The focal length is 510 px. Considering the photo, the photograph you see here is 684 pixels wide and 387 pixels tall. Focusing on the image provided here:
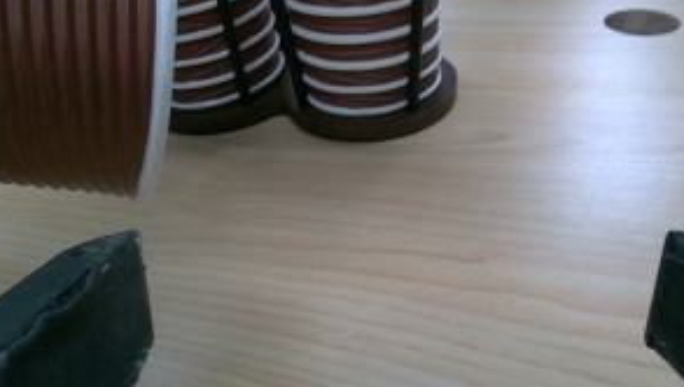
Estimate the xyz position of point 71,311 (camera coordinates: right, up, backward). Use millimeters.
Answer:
(-34, -15, -63)

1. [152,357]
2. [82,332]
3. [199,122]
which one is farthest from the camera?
[199,122]

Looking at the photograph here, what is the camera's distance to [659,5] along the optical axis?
0.383 metres

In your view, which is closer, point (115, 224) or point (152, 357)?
point (152, 357)

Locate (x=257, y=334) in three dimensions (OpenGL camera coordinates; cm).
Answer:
(-3.2, -5.4, -19.0)

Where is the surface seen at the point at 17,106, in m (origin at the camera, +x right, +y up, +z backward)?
(-0.069, 0.019, -0.111)

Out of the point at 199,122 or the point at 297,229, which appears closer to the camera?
the point at 297,229

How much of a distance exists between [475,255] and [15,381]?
179 mm

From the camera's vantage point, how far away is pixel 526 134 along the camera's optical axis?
0.272m

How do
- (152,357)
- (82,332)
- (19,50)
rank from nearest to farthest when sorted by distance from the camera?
(82,332), (19,50), (152,357)

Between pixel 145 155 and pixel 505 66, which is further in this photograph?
pixel 505 66

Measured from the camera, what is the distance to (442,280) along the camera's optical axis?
0.654ft

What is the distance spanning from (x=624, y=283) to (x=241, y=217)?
16.8 cm

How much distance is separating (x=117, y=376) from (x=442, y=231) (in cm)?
16.8

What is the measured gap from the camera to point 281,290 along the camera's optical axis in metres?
0.207

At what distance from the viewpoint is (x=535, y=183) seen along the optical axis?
0.787 feet

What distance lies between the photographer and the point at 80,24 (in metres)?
0.107

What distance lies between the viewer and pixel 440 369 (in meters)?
0.169

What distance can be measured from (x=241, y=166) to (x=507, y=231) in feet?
0.481

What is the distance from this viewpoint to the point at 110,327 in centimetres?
7.1

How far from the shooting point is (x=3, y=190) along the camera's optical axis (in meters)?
0.296

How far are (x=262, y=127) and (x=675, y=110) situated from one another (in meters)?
0.234
